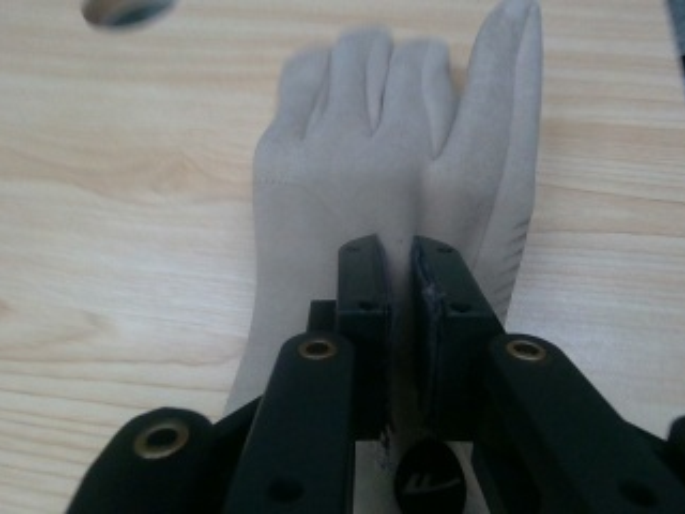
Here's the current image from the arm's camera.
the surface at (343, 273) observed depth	4 inches
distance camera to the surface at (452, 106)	7 inches
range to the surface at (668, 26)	8 inches
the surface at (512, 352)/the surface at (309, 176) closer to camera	the surface at (512, 352)
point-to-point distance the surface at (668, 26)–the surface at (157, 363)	9 inches
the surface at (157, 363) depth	6 inches
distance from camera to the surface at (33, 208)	7 inches
